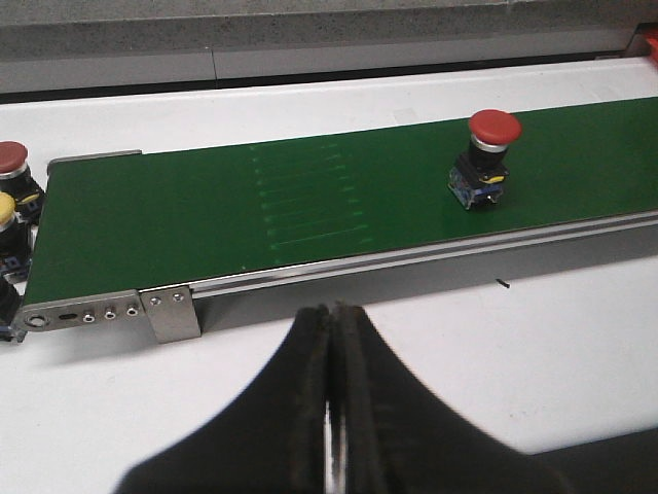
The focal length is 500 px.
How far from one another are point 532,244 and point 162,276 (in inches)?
11.53

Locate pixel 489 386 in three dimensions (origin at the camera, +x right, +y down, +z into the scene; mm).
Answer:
(122, 123, 386)

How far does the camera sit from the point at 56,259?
0.366m

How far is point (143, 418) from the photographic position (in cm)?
36.1

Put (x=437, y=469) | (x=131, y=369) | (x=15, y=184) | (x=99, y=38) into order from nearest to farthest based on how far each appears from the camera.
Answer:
(x=437, y=469)
(x=131, y=369)
(x=15, y=184)
(x=99, y=38)

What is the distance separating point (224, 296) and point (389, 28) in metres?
0.397

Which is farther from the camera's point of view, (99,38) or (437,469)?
(99,38)

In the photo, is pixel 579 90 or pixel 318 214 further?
pixel 579 90

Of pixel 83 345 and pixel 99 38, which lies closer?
pixel 83 345

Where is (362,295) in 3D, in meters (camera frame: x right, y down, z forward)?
(0.028, 0.062, 0.439)

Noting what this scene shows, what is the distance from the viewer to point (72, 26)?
548 millimetres

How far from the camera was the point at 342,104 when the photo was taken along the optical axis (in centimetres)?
63.1

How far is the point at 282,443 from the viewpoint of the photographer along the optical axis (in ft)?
0.216

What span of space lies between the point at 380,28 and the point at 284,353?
0.596 meters

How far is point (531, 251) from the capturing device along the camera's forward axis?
1.571 ft

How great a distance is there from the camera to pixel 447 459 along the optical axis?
6.4 centimetres

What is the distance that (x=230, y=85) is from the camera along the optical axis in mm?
649

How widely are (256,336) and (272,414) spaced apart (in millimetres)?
344

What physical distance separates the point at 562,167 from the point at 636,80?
1.145ft

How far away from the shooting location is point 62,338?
0.400 meters

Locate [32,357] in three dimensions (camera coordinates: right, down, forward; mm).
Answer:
(-227, 102, 387)

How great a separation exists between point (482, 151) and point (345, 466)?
13.56 inches

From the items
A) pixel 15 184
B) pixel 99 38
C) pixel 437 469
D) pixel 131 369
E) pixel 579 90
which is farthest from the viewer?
pixel 579 90
